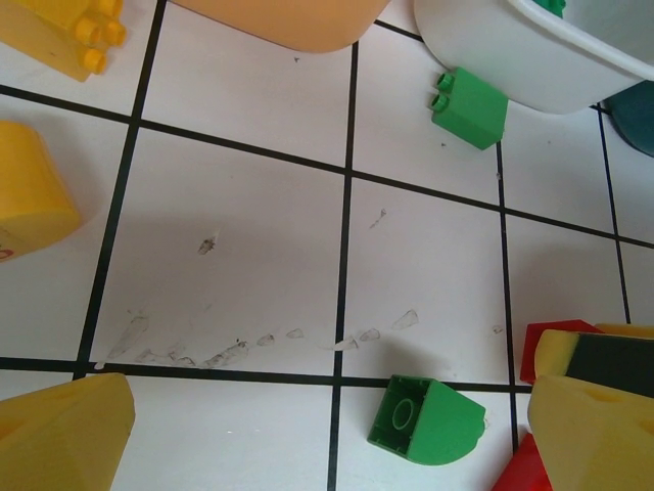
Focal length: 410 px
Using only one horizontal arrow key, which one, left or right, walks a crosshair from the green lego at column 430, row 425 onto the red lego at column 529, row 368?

Right

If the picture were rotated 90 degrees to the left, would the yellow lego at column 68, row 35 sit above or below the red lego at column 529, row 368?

Below

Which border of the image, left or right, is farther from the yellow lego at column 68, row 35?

Right

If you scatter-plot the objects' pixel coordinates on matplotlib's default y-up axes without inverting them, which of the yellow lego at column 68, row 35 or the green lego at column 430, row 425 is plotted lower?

The yellow lego

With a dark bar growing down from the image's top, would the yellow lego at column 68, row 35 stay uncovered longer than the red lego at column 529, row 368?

No

